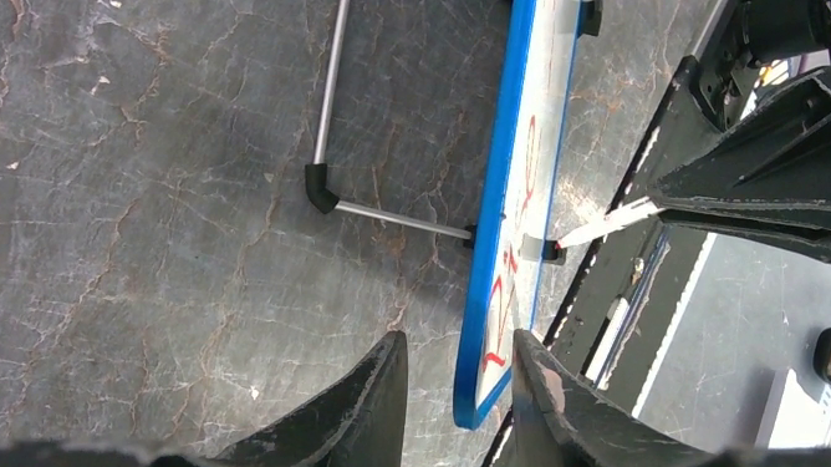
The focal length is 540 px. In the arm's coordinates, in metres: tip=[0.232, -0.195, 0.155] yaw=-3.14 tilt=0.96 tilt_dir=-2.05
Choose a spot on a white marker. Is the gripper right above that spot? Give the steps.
White marker: at (637, 211)
Where the gripper would land: (458, 342)
Error right in the picture ~ 0.132 m
Error up in the picture ~ 0.041 m
Picture right, in the arm's axes = (cos(yaw), sin(yaw)) = (cos(-3.14), sin(-3.14)) = (-1.000, -0.002)
Picture up, in the arm's axes = (-sin(yaw), cos(yaw)) = (0.002, -1.000)
Move = error right * picture right + error up * picture up = 0.132 * (-1.000, -0.002) + 0.041 * (0.002, -1.000) = (-0.132, -0.041) m
New position = tip + move = (0.232, -0.195) + (-0.132, -0.041) = (0.100, -0.236) m
Length of the move = sqrt((-0.132)**2 + (-0.041)**2) = 0.138 m
Lined up (within 0.02 m)? 0.138 >= 0.02, so no
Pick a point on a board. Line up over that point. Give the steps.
Board: at (509, 212)
Where the gripper would land: (458, 342)
Error right in the picture ~ 0.010 m
Error up in the picture ~ 0.036 m
Picture right, in the arm's axes = (cos(yaw), sin(yaw)) = (cos(-3.14), sin(-3.14)) = (-1.000, -0.002)
Picture up, in the arm's axes = (-sin(yaw), cos(yaw)) = (0.002, -1.000)
Move = error right * picture right + error up * picture up = 0.010 * (-1.000, -0.002) + 0.036 * (0.002, -1.000) = (-0.010, -0.036) m
New position = tip + move = (0.232, -0.195) + (-0.010, -0.036) = (0.222, -0.231) m
Length of the move = sqrt((-0.010)**2 + (-0.036)**2) = 0.037 m
Lined up before the move (within 0.02 m)? 0.037 >= 0.02, so no
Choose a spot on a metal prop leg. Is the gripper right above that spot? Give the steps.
Metal prop leg: at (322, 198)
Where the gripper would land: (458, 342)
Error right in the picture ~ 0.012 m (as if seen from straight overhead; perspective puts the point's pixel left of the landing spot)
Error up in the picture ~ 0.049 m
Picture right, in the arm's axes = (cos(yaw), sin(yaw)) = (cos(-3.14), sin(-3.14)) = (-1.000, -0.002)
Picture up, in the arm's axes = (-sin(yaw), cos(yaw)) = (0.002, -1.000)
Move = error right * picture right + error up * picture up = 0.012 * (-1.000, -0.002) + 0.049 * (0.002, -1.000) = (-0.012, -0.049) m
New position = tip + move = (0.232, -0.195) + (-0.012, -0.049) = (0.220, -0.244) m
Length of the move = sqrt((-0.012)**2 + (-0.049)**2) = 0.050 m
Lined up (within 0.02 m)? 0.050 >= 0.02, so no
